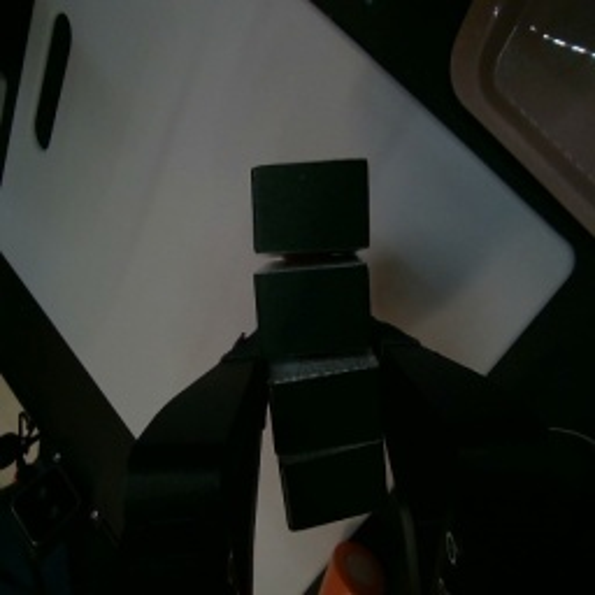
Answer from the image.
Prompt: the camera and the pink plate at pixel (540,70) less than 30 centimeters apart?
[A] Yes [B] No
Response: A

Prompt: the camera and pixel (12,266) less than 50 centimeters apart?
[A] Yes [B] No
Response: A

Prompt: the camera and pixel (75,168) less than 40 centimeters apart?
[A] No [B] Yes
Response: B

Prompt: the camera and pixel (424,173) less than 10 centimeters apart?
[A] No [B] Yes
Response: A

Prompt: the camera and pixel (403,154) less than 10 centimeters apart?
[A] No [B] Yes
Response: A

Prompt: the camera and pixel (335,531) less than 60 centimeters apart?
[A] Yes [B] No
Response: A

